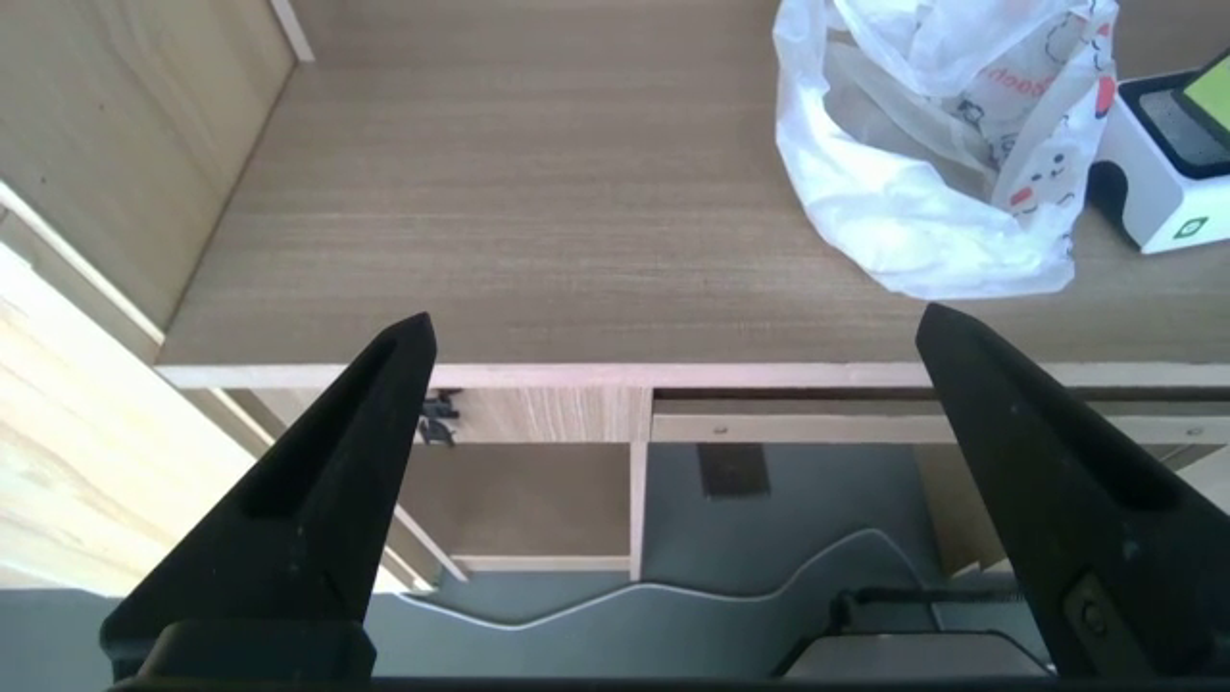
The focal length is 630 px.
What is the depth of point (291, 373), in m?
0.40
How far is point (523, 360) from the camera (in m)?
0.39
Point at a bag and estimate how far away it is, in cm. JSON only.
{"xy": [946, 95], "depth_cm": 52.3}
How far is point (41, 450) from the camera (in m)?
0.53
